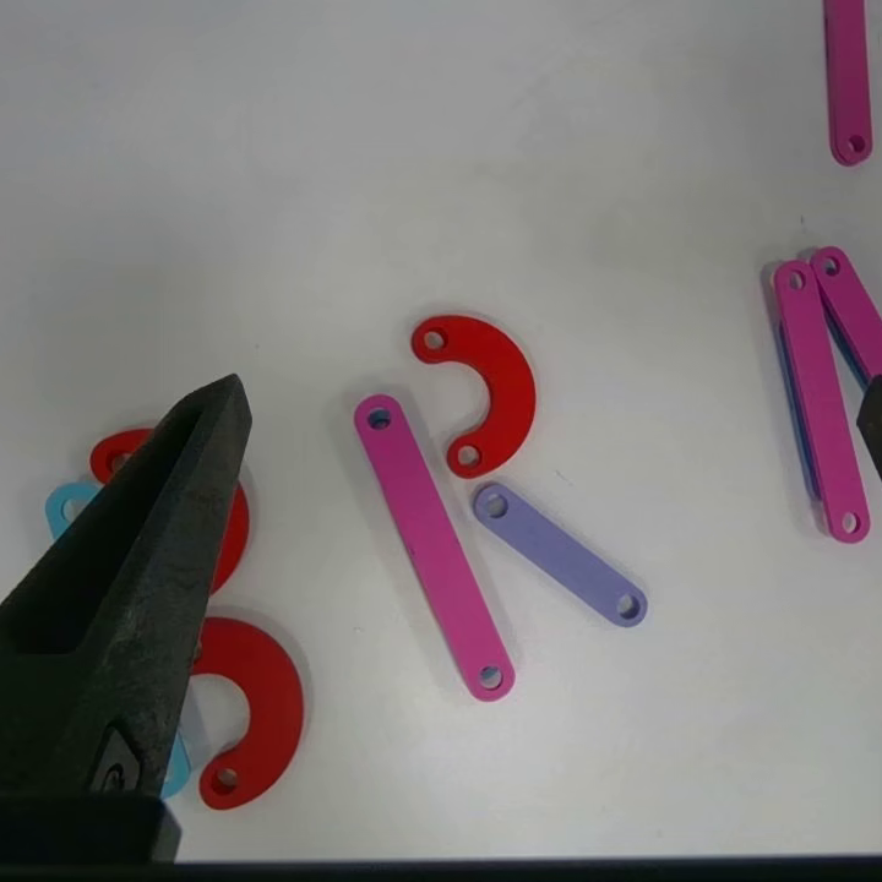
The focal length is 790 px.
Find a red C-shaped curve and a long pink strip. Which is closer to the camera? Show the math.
Red C-shaped curve: at (243, 657), depth ≈ 30.2 cm
Long pink strip: at (809, 353), depth ≈ 35.7 cm
Compare the depths: 30.2 < 35.7
Closer to the camera: red C-shaped curve
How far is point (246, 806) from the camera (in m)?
0.30
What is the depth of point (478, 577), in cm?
32.8
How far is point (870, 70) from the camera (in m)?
0.39
